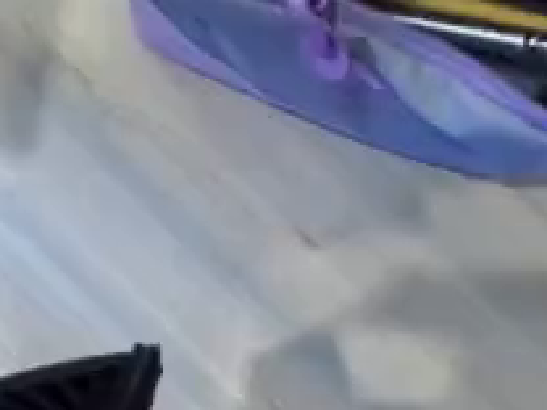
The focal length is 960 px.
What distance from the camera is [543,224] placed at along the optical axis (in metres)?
0.400

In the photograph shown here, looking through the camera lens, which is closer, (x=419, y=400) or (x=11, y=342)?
(x=419, y=400)

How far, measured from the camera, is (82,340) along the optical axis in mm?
429

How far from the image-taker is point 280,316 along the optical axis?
416 mm

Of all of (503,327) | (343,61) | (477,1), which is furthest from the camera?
(503,327)

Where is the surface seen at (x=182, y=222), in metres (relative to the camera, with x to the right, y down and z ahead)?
(-0.039, 0.008, 0.424)

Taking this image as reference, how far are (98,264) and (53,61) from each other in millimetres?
90

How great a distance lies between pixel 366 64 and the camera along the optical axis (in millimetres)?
339

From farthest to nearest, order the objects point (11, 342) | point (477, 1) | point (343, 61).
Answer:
point (11, 342) > point (477, 1) > point (343, 61)

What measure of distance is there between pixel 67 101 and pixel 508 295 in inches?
8.22

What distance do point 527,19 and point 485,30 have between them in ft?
0.060

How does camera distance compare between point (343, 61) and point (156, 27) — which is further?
point (156, 27)

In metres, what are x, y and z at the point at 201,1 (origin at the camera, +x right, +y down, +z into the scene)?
(-0.025, -0.071, 0.350)

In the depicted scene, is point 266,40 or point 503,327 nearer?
point 266,40

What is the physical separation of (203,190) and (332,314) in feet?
0.254

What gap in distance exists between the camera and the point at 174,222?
1.393 ft

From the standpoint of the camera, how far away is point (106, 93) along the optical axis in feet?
1.414

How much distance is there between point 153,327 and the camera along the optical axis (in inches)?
16.70

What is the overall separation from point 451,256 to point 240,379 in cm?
10.6

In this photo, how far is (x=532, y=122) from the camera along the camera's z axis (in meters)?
0.325

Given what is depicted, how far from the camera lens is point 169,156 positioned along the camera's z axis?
0.426 meters

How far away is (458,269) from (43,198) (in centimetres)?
18.4

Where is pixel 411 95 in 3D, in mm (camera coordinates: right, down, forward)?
(49, -39, 341)
